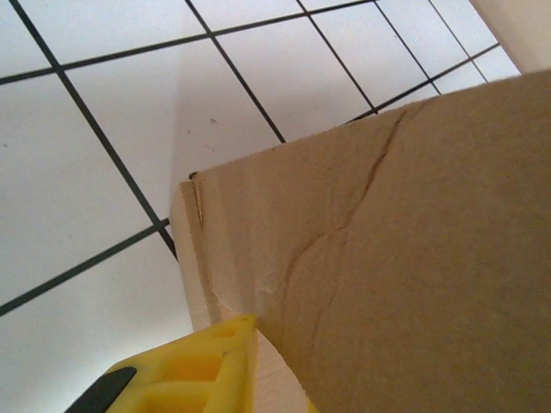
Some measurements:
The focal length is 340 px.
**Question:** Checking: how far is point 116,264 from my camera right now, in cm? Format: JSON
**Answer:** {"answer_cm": 16.1}

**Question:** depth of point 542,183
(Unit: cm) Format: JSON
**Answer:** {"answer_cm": 3.9}

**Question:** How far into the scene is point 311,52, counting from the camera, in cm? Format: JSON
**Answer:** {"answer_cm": 27.1}

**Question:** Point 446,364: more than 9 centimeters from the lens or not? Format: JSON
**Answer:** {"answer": false}

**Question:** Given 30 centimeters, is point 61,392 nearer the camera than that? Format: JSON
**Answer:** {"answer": true}

